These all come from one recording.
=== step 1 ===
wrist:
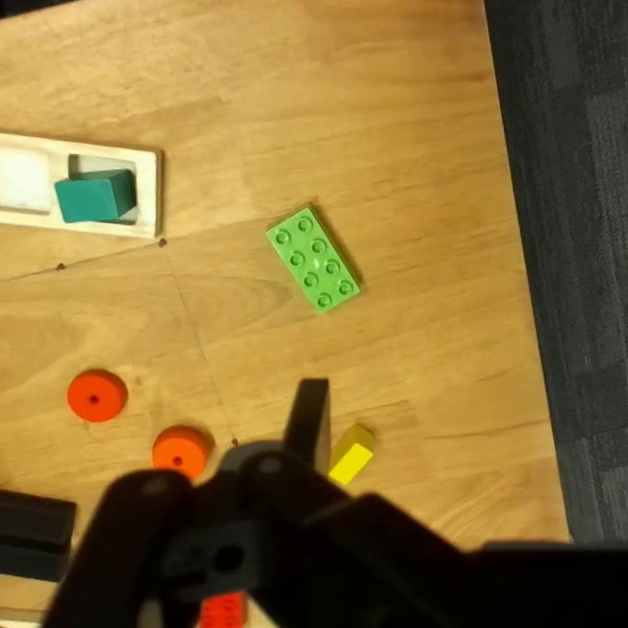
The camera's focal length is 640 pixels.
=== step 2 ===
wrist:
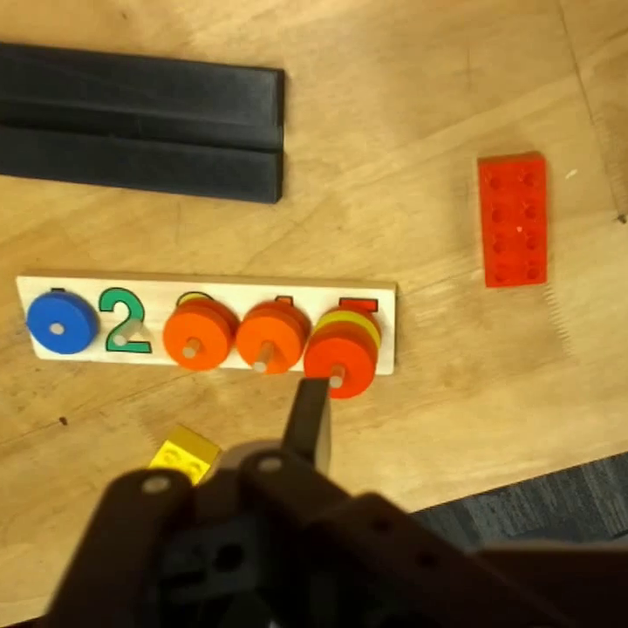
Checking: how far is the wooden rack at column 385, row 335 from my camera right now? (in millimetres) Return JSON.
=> {"answer_mm": 352}
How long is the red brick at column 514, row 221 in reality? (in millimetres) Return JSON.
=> {"answer_mm": 65}
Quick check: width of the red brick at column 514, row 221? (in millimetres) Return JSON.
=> {"answer_mm": 32}
